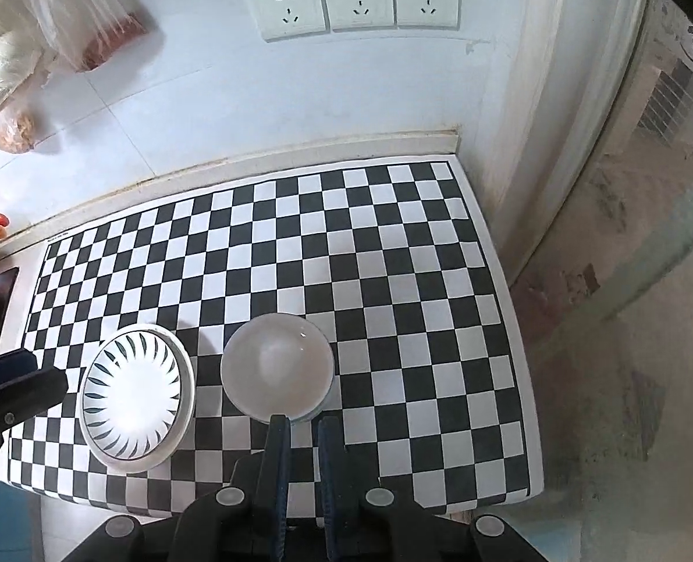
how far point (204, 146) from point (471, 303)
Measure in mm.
~487 mm
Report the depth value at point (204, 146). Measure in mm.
It's about 550 mm away.
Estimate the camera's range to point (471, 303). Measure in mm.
Looks like 468 mm.
